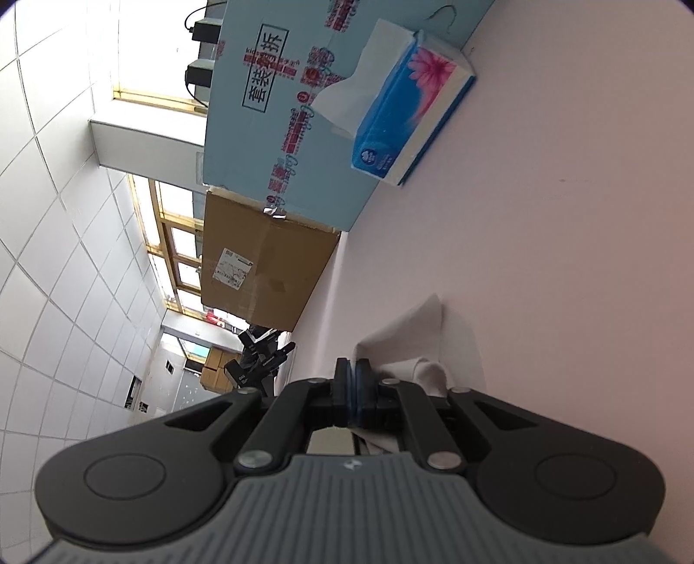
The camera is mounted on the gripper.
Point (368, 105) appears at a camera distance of 30.9 cm.
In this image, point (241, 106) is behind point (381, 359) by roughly 23.4 cm.
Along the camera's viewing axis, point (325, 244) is 64.8 cm out.
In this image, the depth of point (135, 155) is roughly 184.6 cm.
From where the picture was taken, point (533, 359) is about 10.9 cm away.
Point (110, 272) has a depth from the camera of 265.3 cm.
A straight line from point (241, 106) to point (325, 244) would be 32.9 cm long.
